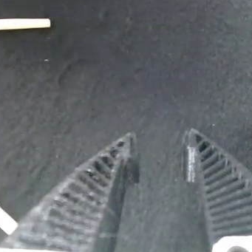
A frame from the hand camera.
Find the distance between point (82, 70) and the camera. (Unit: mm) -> around 185 mm
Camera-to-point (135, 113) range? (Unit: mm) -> around 178 mm
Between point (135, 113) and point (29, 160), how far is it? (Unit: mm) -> around 59 mm
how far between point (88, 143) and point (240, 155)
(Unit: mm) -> around 79 mm
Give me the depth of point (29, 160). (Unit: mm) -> around 181 mm
